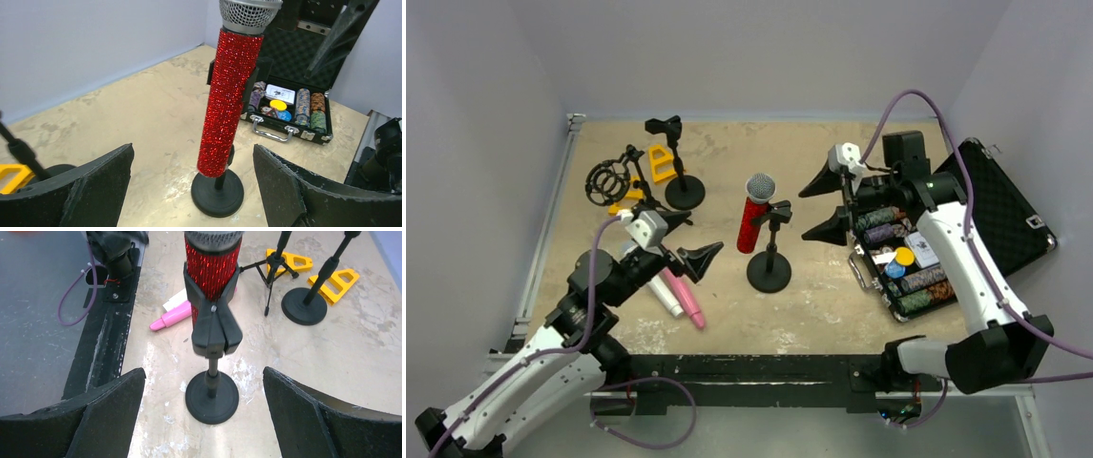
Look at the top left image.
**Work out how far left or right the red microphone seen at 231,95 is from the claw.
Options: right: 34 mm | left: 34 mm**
right: 34 mm

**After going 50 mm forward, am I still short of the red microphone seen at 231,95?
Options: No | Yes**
Yes

